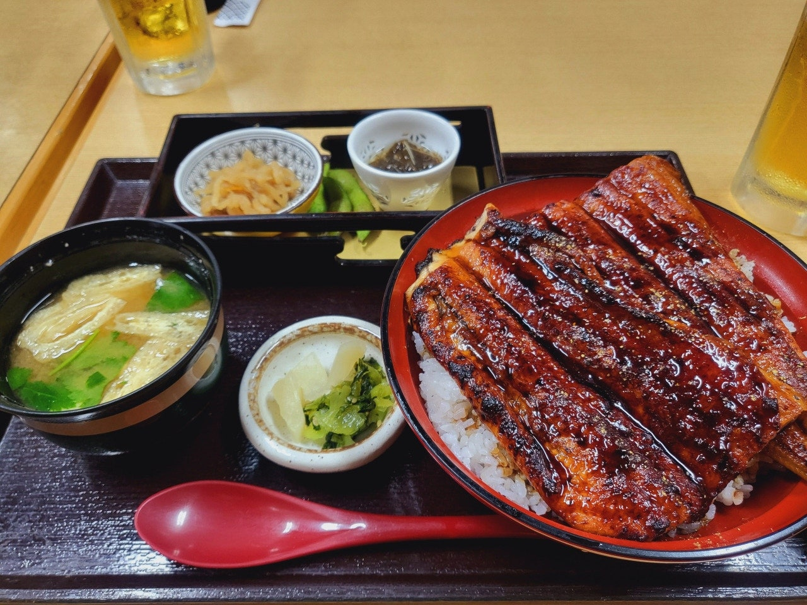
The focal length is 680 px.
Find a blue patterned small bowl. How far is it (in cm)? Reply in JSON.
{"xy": [262, 149], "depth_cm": 47.8}
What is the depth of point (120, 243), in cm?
35.4
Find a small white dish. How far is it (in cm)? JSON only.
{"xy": [280, 365], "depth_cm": 35.7}
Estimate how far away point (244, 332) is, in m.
0.391
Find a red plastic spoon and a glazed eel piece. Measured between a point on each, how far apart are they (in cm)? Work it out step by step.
Red plastic spoon: pixel (283, 526), depth ≈ 30.1 cm
Glazed eel piece: pixel (637, 357), depth ≈ 28.6 cm
Difference across the image ≈ 17.1 cm
Depth difference = 30.1 - 28.6 = 1.5 cm
Total distance = √(difference across the image² + depth difference²) = √(17.1² + 1.5²) = 17.2 cm
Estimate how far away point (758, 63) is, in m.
0.589
